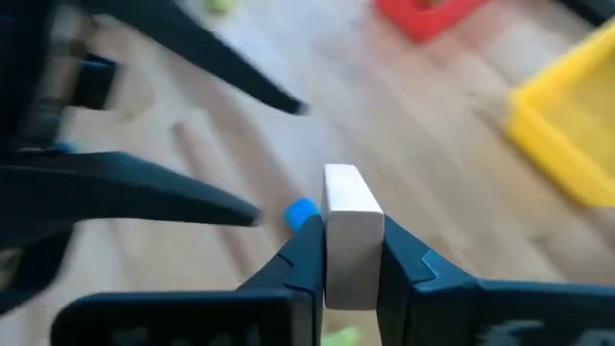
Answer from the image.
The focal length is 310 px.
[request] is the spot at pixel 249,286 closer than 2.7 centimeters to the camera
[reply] No.
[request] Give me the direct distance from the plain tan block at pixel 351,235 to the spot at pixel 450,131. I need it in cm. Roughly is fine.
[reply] 25
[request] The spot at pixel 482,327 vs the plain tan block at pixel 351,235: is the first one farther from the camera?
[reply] No.
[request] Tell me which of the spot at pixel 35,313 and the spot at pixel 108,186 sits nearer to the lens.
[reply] spot at pixel 108,186
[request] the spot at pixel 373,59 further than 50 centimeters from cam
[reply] No.
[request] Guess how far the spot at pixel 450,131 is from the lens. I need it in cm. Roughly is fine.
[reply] 29
